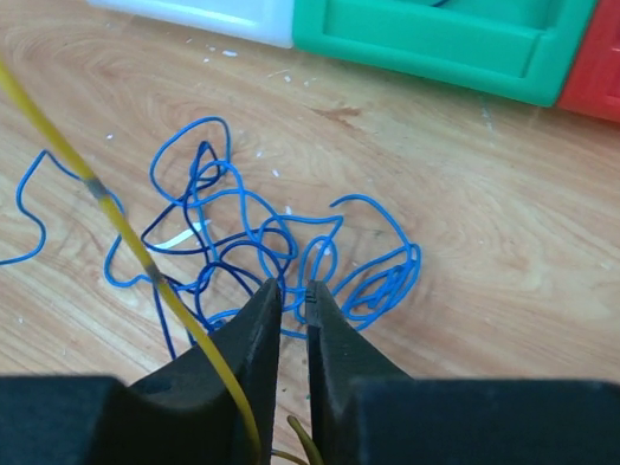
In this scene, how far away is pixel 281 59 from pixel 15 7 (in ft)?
0.587

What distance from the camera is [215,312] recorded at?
233 millimetres

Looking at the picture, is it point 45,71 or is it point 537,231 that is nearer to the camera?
point 537,231

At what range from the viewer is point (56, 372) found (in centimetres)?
23.5

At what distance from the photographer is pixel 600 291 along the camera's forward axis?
0.211 m

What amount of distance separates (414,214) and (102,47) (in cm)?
20.5

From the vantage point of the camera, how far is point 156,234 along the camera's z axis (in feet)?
0.820

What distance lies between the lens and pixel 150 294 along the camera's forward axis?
9.48 inches

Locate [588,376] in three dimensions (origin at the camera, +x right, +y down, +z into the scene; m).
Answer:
(0.112, 0.058, 0.202)

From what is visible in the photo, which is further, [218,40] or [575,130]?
[218,40]

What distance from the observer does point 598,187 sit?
0.739ft

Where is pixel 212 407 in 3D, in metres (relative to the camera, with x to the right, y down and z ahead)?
(-0.011, 0.020, 0.058)

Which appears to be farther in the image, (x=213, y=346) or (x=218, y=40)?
(x=218, y=40)

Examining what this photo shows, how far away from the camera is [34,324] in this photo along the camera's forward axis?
245mm

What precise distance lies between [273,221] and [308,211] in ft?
0.056

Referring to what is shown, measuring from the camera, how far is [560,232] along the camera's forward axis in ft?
0.727

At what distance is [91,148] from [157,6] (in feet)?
0.268

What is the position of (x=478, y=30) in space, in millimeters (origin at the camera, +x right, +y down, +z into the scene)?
(70, -84, 209)

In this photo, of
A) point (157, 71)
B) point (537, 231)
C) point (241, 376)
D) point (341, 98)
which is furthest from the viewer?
point (157, 71)

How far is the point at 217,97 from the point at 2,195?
12.6 centimetres

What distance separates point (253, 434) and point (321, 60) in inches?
8.68

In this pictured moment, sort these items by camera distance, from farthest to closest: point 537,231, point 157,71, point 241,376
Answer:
1. point 157,71
2. point 537,231
3. point 241,376

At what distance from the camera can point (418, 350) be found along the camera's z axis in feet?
0.704
